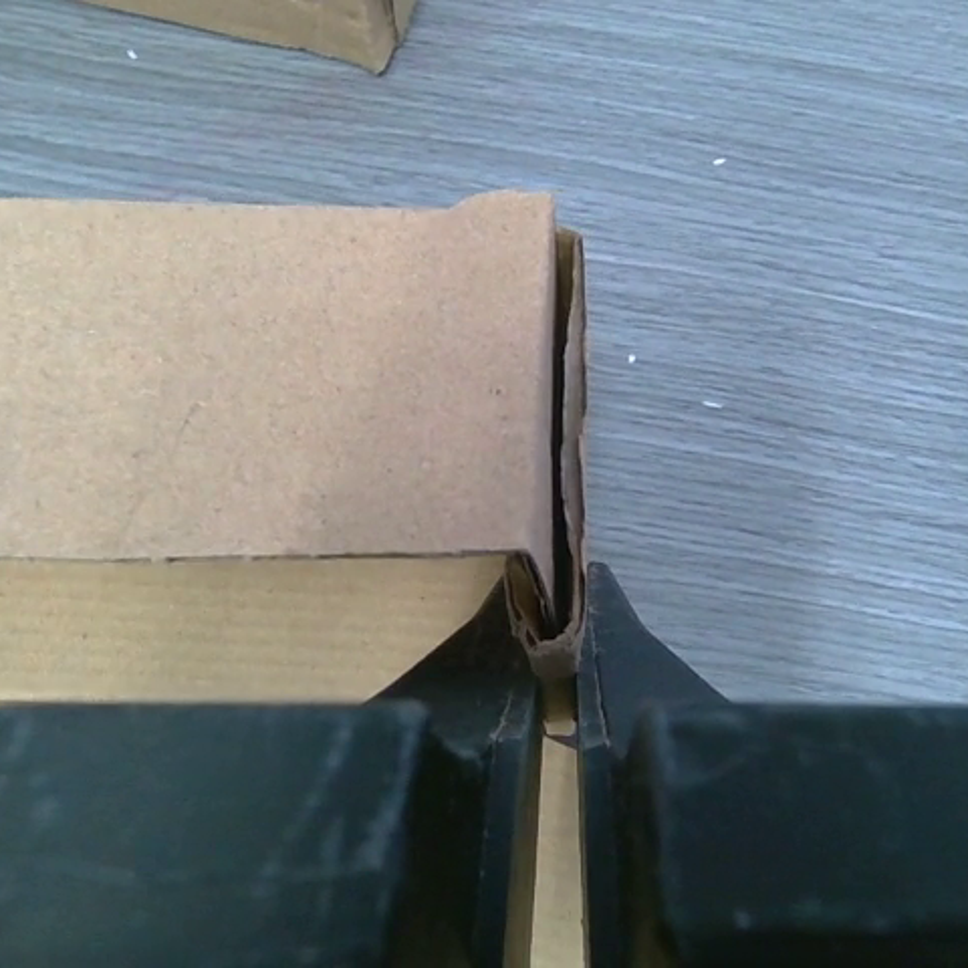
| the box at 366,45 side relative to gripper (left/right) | left |
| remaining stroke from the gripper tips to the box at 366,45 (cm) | 12.6 |
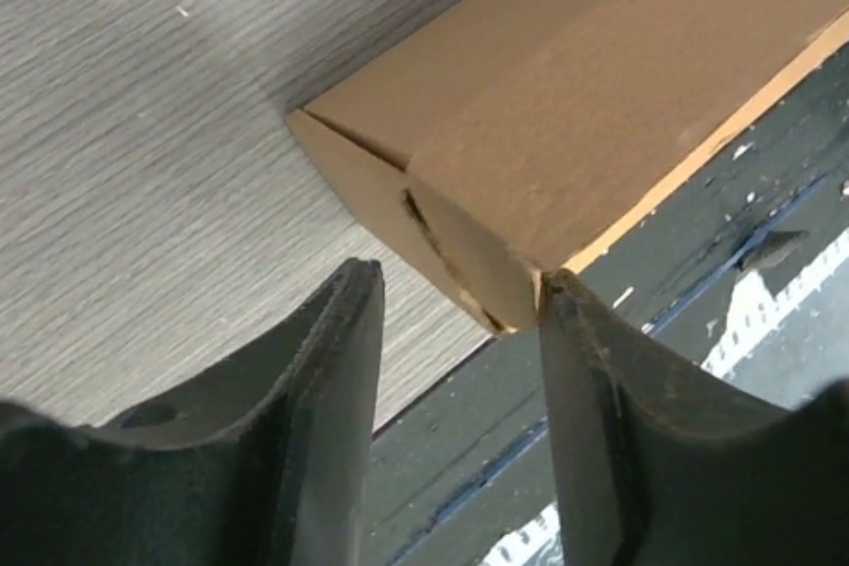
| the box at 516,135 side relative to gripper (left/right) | right |
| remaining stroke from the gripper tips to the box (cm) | 3.1 |
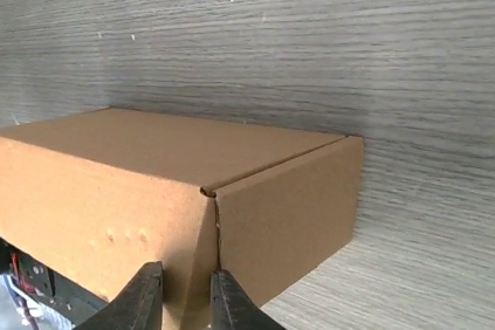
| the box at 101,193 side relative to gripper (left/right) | left |
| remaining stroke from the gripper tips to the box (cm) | 3.2 |
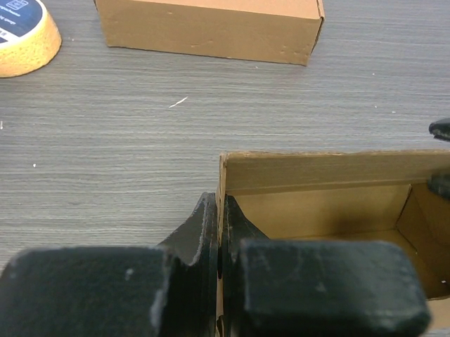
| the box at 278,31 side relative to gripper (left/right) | right |
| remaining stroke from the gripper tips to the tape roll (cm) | 22.3 |
